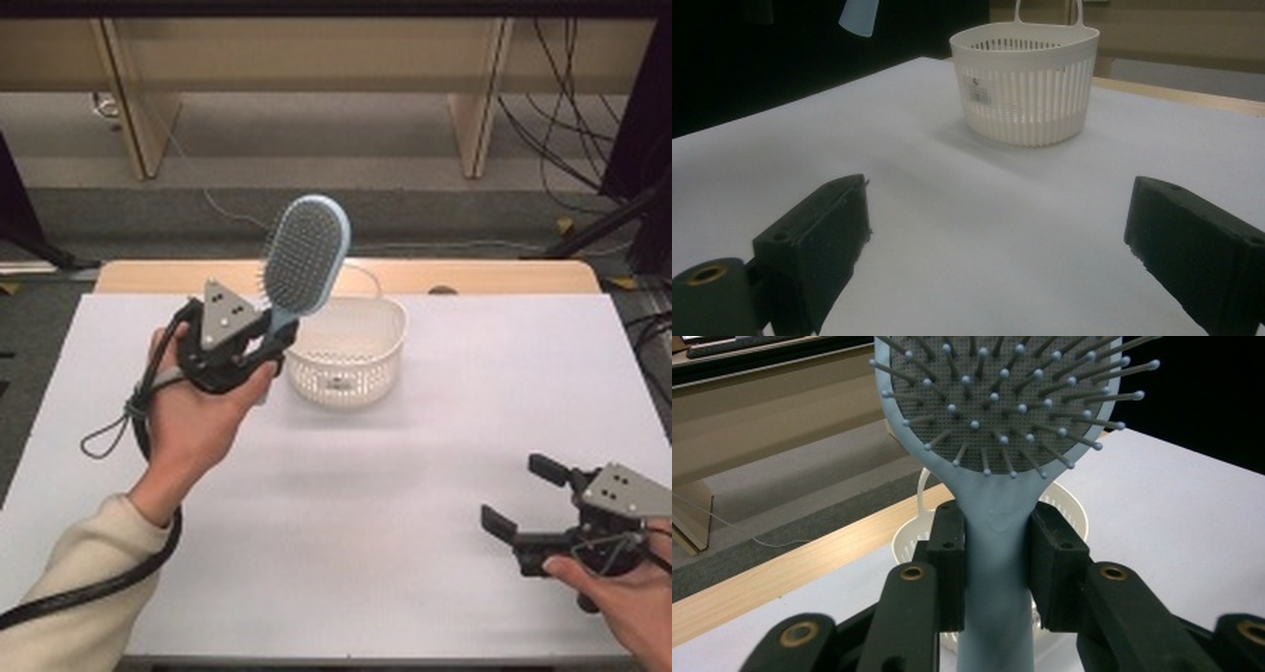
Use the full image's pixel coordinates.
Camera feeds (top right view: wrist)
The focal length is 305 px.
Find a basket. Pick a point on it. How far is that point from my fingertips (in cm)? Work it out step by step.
Where the fingertips would meet: at (992, 185), depth ≈ 11.2 cm
Basket: at (1026, 83), depth ≈ 28.4 cm
Forward = object depth - fingertip depth = 28.4 - 11.2 = 17.2 cm
Right of the fingertips ≈ 4.6 cm
Down from the fingertips ≈ -8.6 cm
Distance = √(forward² + right² + down²) = √(17.2² + 4.6² + (-8.6)²) = 19.8 cm
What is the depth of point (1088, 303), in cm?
17.9
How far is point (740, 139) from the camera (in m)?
0.41
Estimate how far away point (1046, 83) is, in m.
0.28
